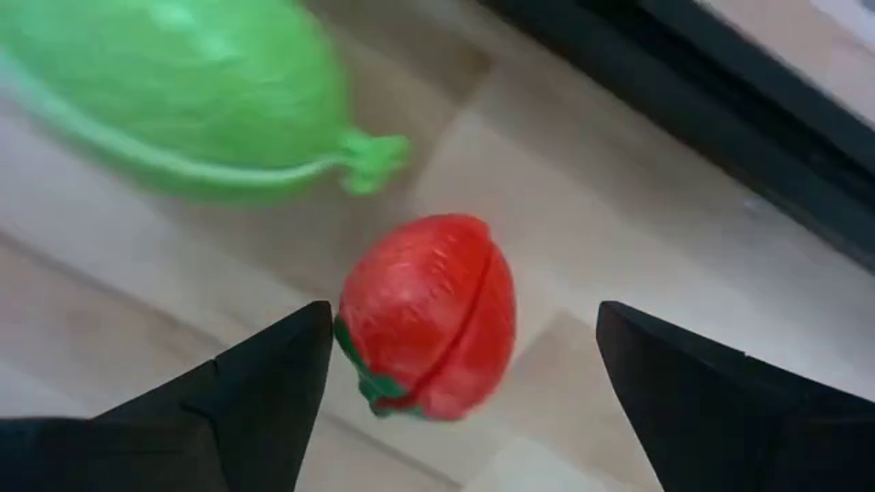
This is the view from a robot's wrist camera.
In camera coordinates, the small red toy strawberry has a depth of 3.6 inches.
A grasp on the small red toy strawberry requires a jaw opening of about 1.6 inches.
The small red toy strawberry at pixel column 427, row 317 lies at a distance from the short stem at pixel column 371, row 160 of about 1.5 inches.
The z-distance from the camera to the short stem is 4.0 inches.
